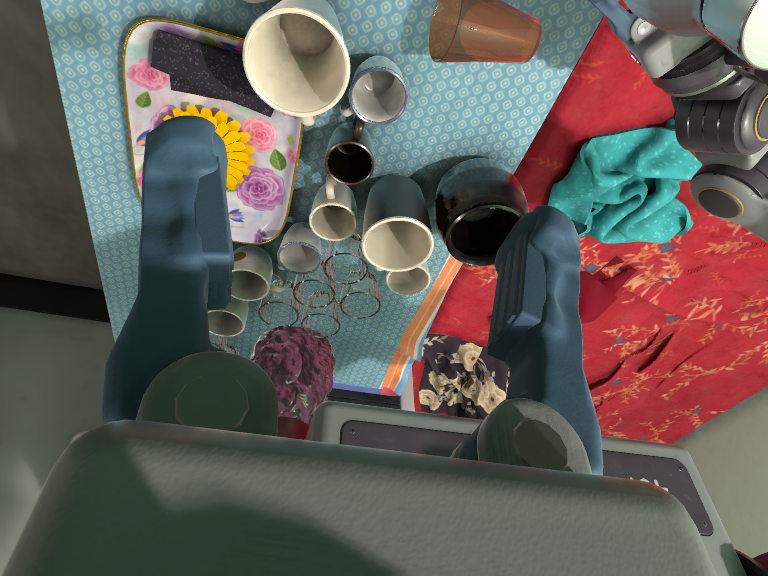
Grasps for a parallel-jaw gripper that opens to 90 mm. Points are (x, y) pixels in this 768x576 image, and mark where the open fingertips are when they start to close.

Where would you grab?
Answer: [[357, 230], [436, 226]]

